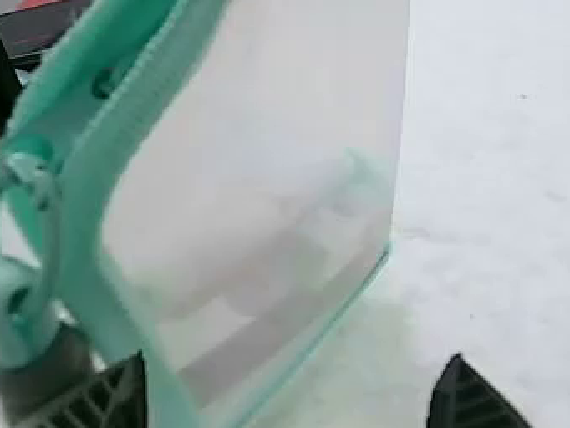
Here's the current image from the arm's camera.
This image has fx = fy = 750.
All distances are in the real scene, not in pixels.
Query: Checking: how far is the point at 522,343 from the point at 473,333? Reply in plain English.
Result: The point at 522,343 and the point at 473,333 sit about 1.8 centimetres from each other.
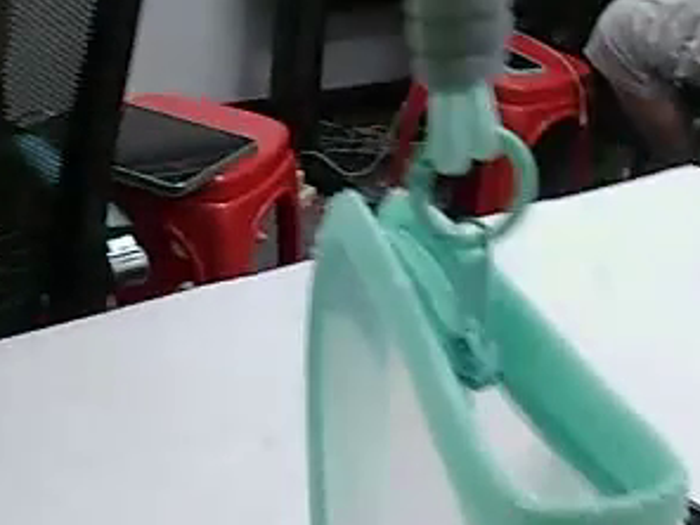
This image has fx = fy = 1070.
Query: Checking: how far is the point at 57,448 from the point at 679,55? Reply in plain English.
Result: The point at 57,448 and the point at 679,55 sit about 177.4 centimetres from each other.
